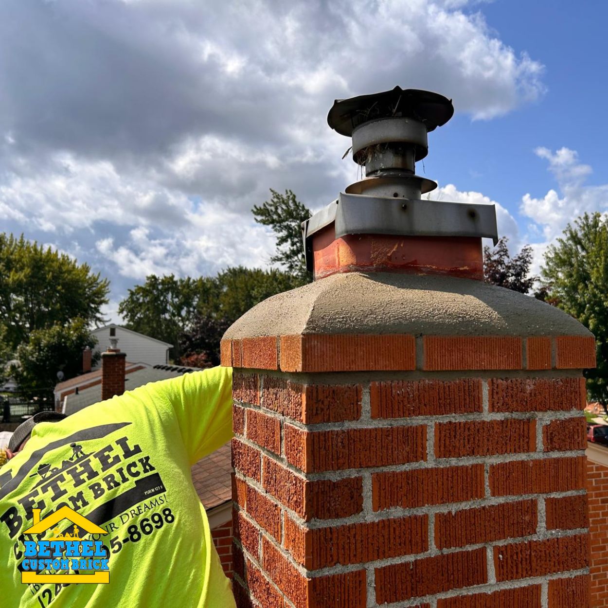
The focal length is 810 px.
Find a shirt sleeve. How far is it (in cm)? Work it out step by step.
Position in the image: (201, 409)
Edge pixels: (199, 371), (205, 455)
Apparent size = sqrt((205 - 199)^2 + (455 - 371)^2) = 84 px
Real size ≈ 17.8 cm
Depth = focal length * real size / apparent size = 810 * 17.8 / 84 = 171.6 cm
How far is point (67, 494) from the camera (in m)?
1.57
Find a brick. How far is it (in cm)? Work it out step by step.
Position in the image: (355, 542)
Edge pixels: (285, 546), (427, 534)
Apparent size = sqrt((427 - 285)^2 + (546 - 534)^2) = 143 px
Real size ≈ 22.0 cm
Depth = focal length * real size / apparent size = 810 * 22.0 / 143 = 124.6 cm
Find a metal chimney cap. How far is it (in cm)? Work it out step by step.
Position in the image: (390, 108)
Edge pixels: (327, 116), (451, 104)
Apparent size = sqrt((451 - 327)^2 + (116 - 104)^2) = 125 px
Real size ≈ 23.8 cm
Depth = focal length * real size / apparent size = 810 * 23.8 / 125 = 154.2 cm
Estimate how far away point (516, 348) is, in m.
1.31
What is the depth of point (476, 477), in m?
1.29
